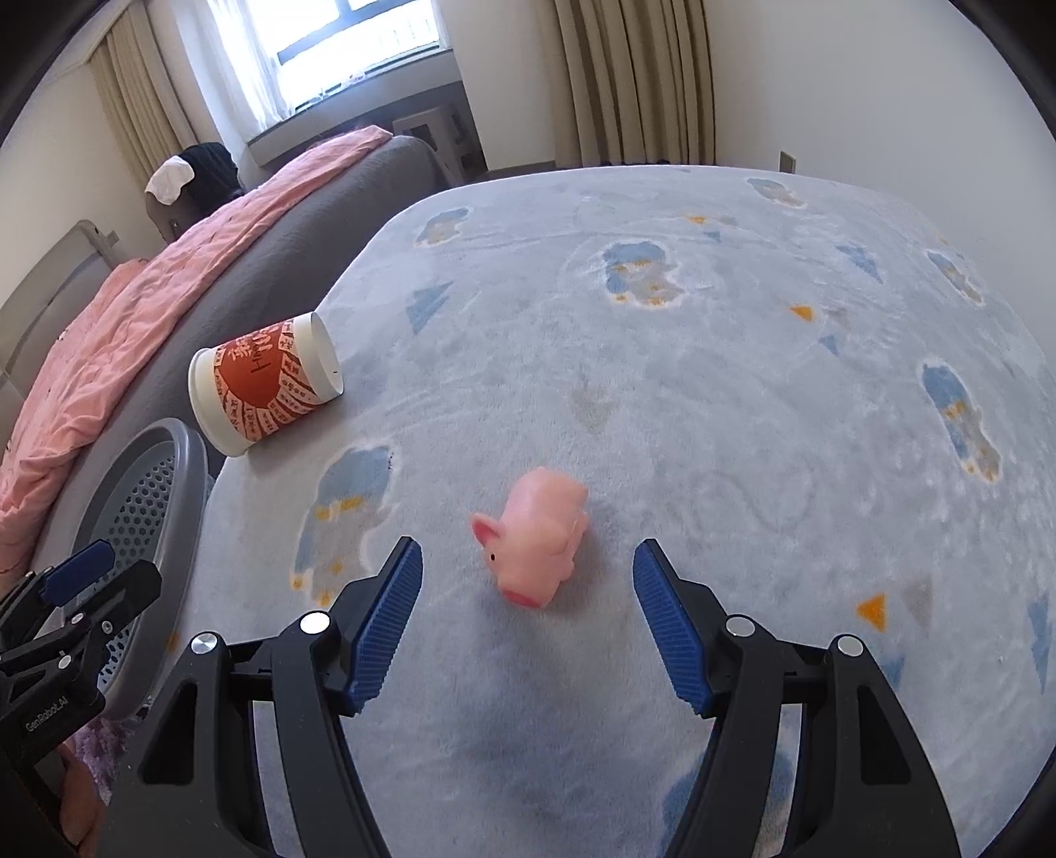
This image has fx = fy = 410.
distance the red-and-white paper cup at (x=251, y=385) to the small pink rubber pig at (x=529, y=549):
17.1 cm
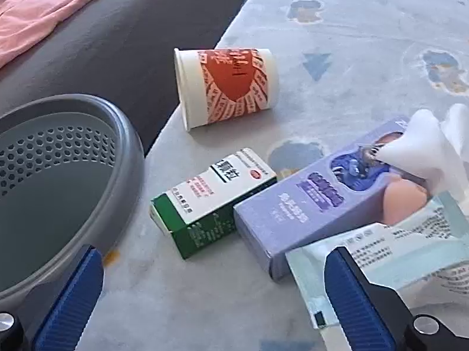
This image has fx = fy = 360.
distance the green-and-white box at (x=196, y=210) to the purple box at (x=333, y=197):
8.4 cm
